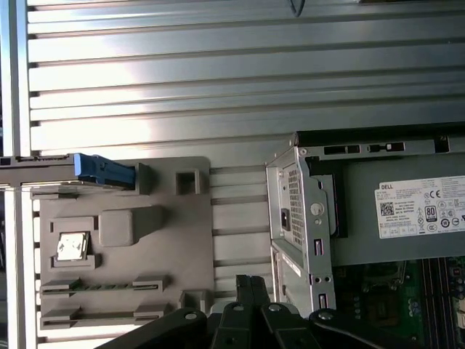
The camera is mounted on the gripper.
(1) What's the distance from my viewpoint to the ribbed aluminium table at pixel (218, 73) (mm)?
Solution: 385 mm
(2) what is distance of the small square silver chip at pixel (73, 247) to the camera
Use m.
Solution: 0.352 m
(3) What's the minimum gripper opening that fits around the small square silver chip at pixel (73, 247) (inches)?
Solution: 1.4 in
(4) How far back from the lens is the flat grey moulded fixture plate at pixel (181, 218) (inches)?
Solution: 14.4 in
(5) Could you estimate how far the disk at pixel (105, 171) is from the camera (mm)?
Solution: 253 mm
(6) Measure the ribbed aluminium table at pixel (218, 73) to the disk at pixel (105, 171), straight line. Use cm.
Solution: 21.1 cm
